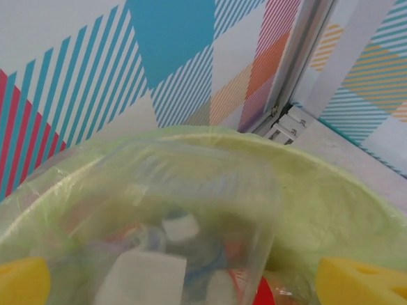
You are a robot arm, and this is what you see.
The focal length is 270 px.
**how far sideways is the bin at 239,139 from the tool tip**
Just about 3.6 cm to the right.

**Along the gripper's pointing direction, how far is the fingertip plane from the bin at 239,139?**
About 9.0 cm along the axis.

